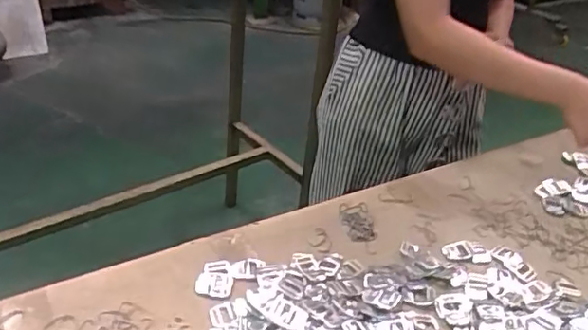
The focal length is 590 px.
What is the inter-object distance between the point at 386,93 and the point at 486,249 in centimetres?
42.8

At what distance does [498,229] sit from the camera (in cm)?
80.3

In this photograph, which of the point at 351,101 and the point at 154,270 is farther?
the point at 351,101

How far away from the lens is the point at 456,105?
1042 millimetres

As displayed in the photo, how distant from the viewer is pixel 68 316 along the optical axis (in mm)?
586

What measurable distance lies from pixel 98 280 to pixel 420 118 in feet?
2.300

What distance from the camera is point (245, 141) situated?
6.628ft

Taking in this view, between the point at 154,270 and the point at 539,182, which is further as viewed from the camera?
the point at 539,182

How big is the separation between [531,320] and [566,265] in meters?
0.173

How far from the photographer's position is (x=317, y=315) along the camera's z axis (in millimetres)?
595

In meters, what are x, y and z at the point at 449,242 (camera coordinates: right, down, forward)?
(0.204, 0.102, 0.770)

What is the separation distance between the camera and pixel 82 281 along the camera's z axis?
0.627 m

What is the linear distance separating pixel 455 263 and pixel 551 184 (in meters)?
0.276

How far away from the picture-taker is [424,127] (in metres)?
1.134

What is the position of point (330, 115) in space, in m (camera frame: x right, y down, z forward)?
(0.075, -0.102, 1.197)

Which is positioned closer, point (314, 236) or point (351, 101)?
point (314, 236)

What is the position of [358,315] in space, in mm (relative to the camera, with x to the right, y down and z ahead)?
(68, 159, 621)

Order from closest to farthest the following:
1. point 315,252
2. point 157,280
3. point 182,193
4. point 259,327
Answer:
point 259,327 < point 157,280 < point 315,252 < point 182,193

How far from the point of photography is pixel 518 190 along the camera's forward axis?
0.882 metres

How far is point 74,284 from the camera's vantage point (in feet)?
2.045

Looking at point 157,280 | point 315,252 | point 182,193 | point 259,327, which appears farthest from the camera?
point 182,193

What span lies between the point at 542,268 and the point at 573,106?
24.7 centimetres

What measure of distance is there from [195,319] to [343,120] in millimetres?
676
